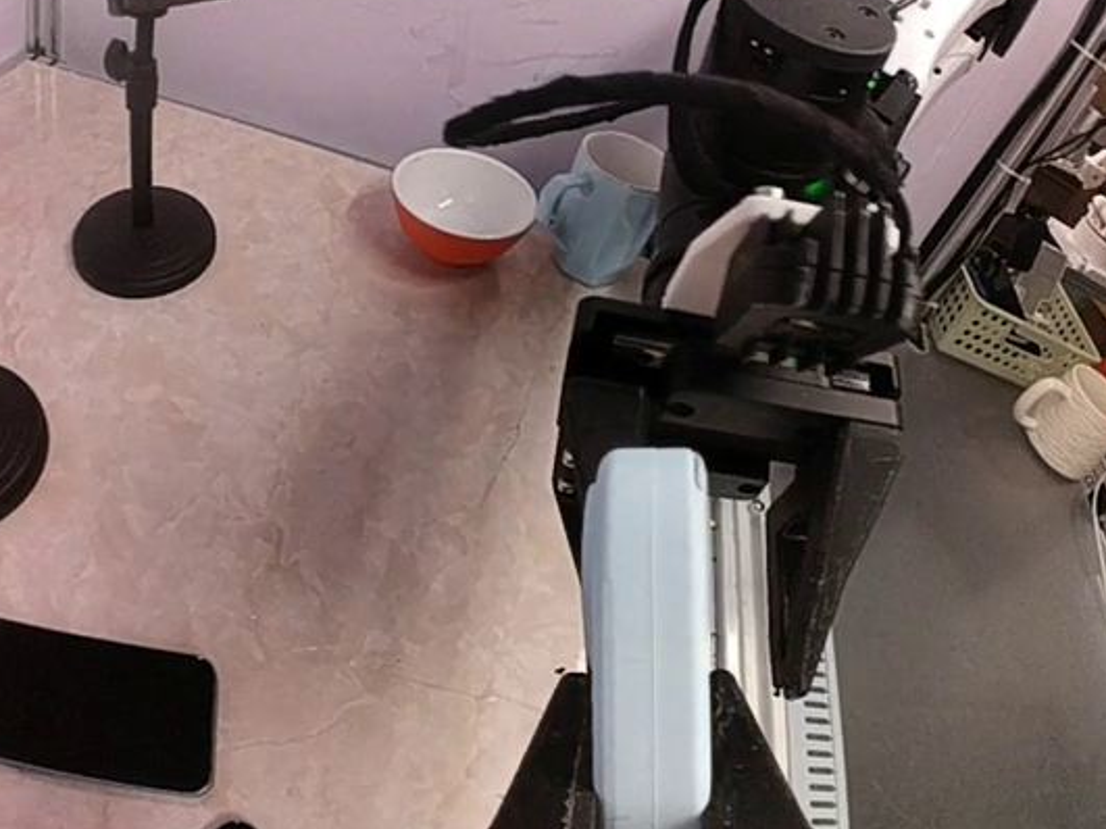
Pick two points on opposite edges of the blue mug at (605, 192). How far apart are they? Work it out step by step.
Actual span ≈ 12.8 cm
Endpoints: (565, 274), (634, 136)
Span in the image = √((634 − 565)² + (274 − 136)²) = 154 px
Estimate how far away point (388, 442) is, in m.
0.432
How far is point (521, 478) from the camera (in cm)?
45.4
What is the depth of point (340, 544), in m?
0.371
